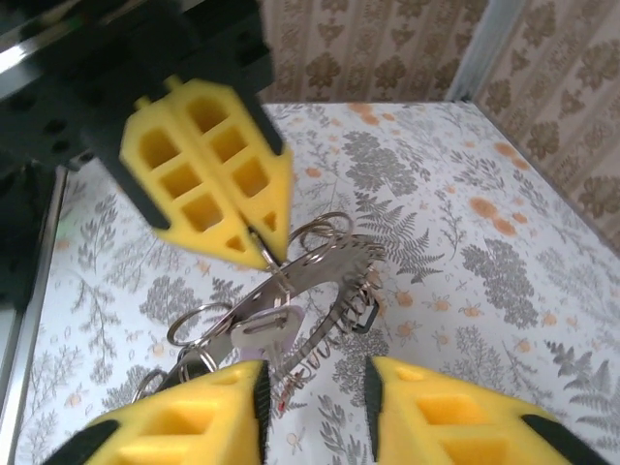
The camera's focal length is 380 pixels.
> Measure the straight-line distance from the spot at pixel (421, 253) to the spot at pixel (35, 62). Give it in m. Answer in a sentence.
The segment joining the spot at pixel (421, 253) and the spot at pixel (35, 62) has a length of 0.430 m.
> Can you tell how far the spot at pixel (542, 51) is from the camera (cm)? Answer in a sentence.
Along the camera's viewing axis, the spot at pixel (542, 51) is 64.8 cm out.
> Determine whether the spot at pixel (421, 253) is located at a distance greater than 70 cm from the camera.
No.
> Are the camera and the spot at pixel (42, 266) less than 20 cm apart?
No.
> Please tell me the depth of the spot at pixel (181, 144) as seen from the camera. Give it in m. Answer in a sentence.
From the lens, the spot at pixel (181, 144) is about 0.115 m away.
